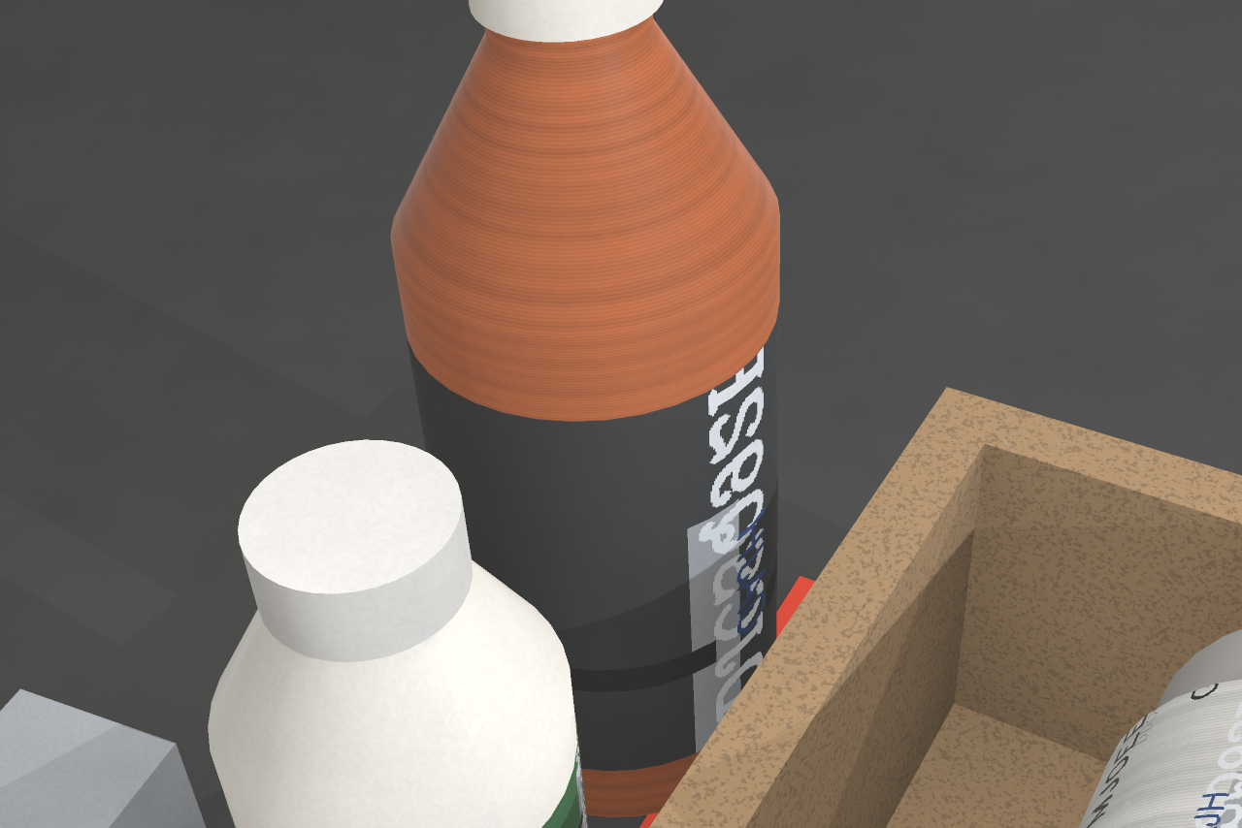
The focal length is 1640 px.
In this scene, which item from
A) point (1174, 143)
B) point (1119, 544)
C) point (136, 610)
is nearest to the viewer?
point (1119, 544)

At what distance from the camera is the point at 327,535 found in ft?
0.71

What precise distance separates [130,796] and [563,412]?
11.5cm

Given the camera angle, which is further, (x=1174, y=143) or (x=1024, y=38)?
(x=1024, y=38)

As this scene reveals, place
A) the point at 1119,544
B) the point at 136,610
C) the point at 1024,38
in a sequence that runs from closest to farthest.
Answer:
the point at 1119,544, the point at 136,610, the point at 1024,38

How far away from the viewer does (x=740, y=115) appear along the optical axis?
1.776 ft

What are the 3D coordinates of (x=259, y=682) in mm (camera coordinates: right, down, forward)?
(-50, 37, 227)

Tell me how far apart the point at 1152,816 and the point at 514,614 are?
0.10 meters

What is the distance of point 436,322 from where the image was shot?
0.858 feet

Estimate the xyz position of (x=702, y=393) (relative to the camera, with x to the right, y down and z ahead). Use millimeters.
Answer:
(13, -3, 265)

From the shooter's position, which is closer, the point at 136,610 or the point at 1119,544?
the point at 1119,544

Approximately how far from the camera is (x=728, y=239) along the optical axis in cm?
25.7

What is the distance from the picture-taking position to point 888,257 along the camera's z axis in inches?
18.68

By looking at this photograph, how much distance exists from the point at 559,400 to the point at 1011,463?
89mm

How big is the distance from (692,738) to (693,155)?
12.1 centimetres

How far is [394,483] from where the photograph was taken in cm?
22.4

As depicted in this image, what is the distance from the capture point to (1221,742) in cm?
23.4

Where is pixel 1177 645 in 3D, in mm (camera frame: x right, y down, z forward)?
(102, 42, 300)

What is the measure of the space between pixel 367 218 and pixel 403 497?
29.7 cm

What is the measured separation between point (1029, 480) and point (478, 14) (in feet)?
0.42

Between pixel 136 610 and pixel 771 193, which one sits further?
pixel 136 610

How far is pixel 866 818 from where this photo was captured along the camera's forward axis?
302mm

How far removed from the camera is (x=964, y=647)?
1.084 ft
